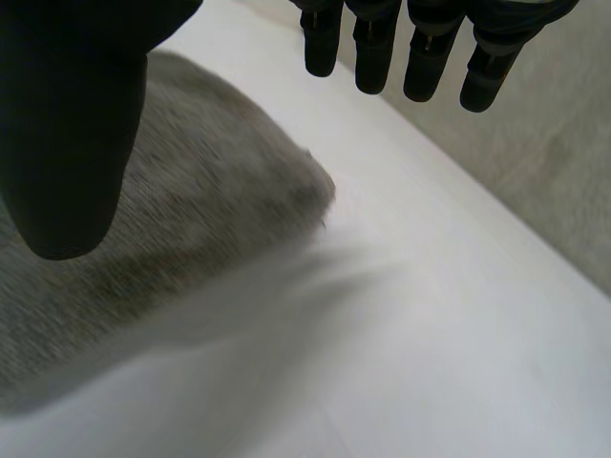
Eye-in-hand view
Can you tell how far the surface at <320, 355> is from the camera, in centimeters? 20.1 cm
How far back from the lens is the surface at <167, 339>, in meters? 0.166 m
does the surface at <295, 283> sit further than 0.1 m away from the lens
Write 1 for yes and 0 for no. 1
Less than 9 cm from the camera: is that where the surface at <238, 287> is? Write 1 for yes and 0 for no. 0
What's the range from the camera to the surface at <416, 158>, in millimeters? 552 mm
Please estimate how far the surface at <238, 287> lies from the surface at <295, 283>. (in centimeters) 3.9 cm
